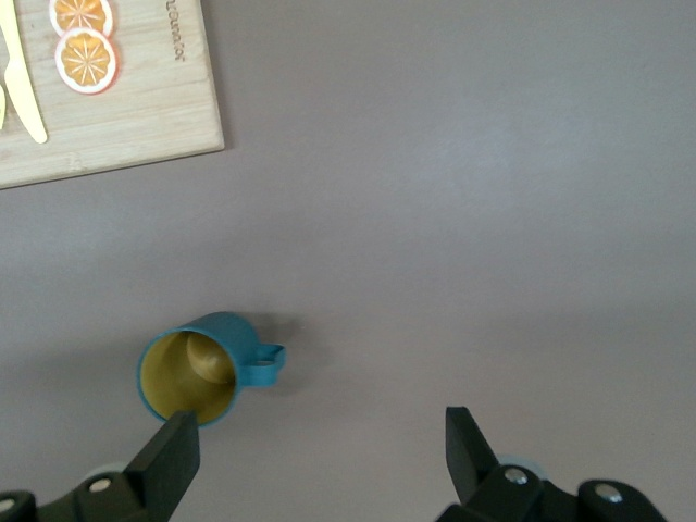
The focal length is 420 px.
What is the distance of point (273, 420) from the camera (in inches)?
16.95

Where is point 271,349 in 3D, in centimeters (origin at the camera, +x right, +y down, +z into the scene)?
(-7.7, 8.4, 40.7)

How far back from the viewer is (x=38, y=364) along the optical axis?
430 millimetres

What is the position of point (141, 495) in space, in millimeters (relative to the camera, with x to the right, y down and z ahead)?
(-56, 62, 111)

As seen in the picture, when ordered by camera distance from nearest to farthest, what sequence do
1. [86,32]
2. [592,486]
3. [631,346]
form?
[592,486]
[86,32]
[631,346]

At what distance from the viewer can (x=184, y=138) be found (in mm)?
399

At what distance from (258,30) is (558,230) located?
1.162ft

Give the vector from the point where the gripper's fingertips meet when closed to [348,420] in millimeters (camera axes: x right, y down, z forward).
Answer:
(9, 101, 265)

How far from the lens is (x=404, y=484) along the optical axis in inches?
16.99

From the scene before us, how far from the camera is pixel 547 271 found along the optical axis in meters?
0.417

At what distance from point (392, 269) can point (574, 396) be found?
0.744 feet

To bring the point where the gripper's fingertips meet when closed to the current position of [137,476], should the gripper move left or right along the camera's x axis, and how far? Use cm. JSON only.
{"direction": "left", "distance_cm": 4.7}

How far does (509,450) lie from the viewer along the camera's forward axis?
428 millimetres

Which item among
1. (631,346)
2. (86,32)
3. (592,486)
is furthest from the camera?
(631,346)

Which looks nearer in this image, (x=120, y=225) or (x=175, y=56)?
(x=175, y=56)

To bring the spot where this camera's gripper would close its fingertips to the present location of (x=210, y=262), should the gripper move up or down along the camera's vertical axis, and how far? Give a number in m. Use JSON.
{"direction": "up", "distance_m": 0.060}

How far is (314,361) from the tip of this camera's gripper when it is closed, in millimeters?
267

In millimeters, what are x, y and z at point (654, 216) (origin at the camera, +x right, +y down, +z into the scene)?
(300, -45, 412)

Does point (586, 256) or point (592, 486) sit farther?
point (586, 256)

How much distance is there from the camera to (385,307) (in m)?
0.422

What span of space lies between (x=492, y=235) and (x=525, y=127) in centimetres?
11.0

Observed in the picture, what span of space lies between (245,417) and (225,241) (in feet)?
0.592

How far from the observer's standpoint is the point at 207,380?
0.408 meters

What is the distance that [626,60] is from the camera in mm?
404

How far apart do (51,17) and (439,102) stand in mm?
373

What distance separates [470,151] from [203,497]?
0.447 m
